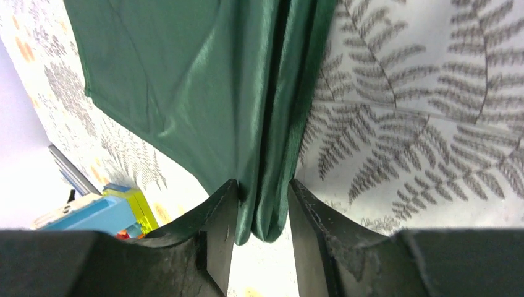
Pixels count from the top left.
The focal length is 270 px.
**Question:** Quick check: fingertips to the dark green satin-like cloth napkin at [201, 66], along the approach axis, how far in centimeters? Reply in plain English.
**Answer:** Approx. 5.2cm.

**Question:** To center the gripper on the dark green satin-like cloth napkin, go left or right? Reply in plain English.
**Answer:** Left for the dark green satin-like cloth napkin.

